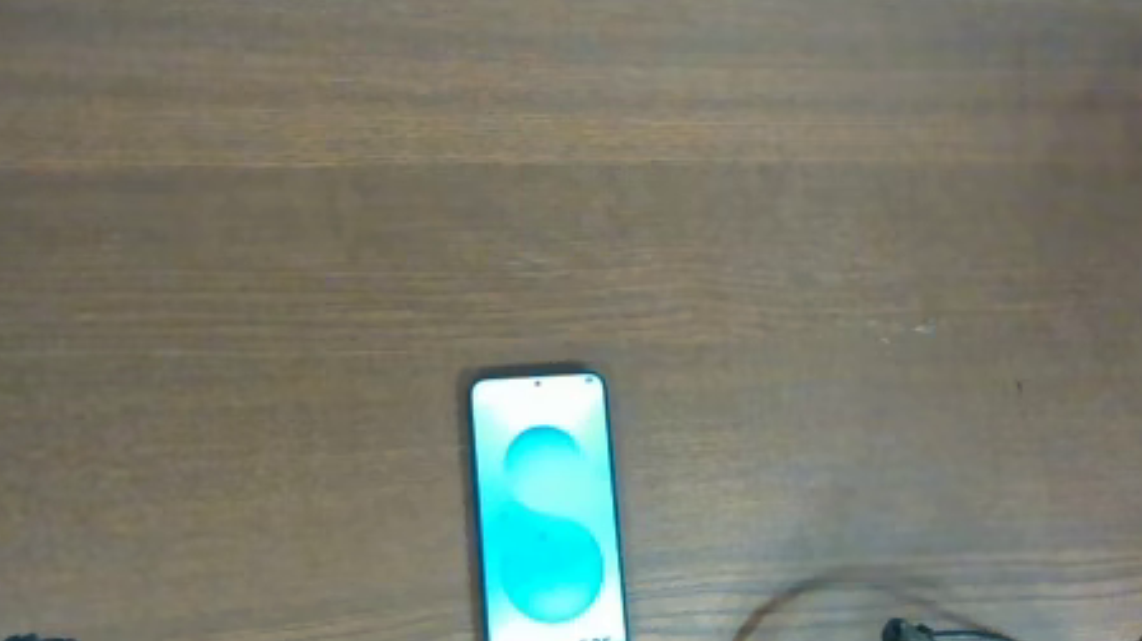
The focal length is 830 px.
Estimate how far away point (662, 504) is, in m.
0.46
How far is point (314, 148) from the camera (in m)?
0.45
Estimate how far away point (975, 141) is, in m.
0.52
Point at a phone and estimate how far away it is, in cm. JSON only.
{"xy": [543, 431], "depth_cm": 44.2}
